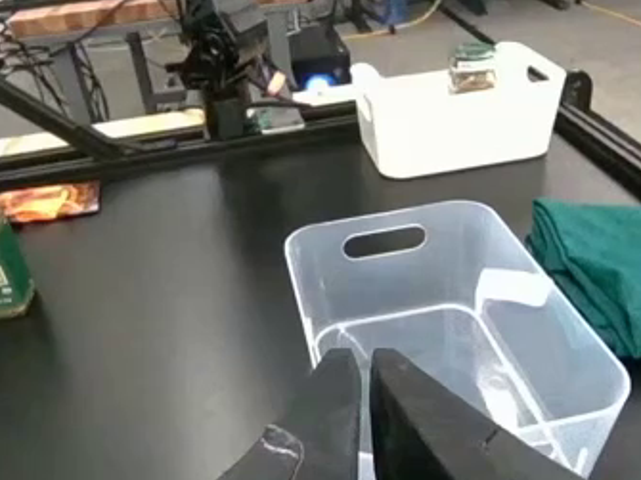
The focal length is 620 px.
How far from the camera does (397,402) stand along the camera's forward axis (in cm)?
8.2

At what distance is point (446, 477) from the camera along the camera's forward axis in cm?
6.4

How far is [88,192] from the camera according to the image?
701 mm

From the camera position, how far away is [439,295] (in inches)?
18.65

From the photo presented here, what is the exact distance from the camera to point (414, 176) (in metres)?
0.671

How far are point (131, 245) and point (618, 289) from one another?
1.447 ft

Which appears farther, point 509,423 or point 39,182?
point 39,182

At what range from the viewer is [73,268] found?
58.6cm

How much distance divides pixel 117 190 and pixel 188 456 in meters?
0.420

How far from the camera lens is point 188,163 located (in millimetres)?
761

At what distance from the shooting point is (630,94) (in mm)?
3053

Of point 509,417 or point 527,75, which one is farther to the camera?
point 527,75

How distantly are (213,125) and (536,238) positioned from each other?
41.8cm

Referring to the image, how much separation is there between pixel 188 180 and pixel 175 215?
0.256 ft

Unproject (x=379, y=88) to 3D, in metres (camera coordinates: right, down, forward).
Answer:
(0.063, -0.161, 0.666)

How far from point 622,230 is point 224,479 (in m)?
0.504

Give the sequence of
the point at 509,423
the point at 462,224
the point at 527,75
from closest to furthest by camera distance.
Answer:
the point at 509,423 → the point at 462,224 → the point at 527,75

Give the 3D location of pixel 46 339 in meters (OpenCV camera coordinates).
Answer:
(-0.227, 0.083, 0.499)

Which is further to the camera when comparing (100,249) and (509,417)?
(100,249)

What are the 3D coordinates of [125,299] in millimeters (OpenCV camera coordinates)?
(-172, 53, 535)

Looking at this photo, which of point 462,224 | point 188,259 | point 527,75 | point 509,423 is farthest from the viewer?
point 527,75

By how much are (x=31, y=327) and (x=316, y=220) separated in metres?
0.279

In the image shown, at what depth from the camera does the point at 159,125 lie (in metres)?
0.831
